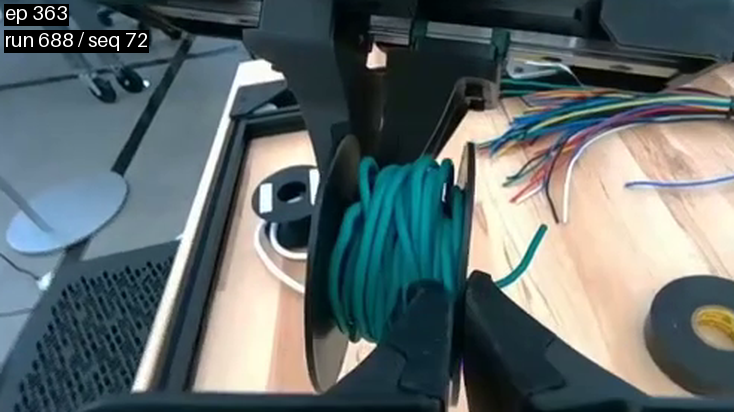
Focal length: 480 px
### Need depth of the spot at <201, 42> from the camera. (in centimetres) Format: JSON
{"value_cm": 261.0}

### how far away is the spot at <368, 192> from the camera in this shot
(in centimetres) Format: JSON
{"value_cm": 12.9}

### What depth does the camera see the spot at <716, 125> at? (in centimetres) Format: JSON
{"value_cm": 40.8}

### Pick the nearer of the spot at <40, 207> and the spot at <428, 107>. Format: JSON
{"value": "spot at <428, 107>"}

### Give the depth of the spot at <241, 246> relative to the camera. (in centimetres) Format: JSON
{"value_cm": 41.4}

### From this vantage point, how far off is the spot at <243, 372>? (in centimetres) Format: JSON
{"value_cm": 32.7}

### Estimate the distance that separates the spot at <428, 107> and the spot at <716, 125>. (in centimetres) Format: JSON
{"value_cm": 40.8}

